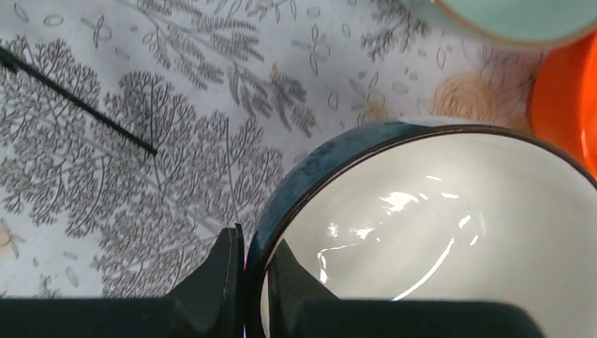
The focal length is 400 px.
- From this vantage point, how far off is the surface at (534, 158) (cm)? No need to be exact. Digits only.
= 12
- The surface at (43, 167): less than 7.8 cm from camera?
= No.
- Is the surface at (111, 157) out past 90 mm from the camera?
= Yes.
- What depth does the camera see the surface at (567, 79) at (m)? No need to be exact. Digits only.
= 0.18
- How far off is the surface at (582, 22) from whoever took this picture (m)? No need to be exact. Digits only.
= 0.16
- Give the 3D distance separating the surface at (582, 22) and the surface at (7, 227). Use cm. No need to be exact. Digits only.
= 24
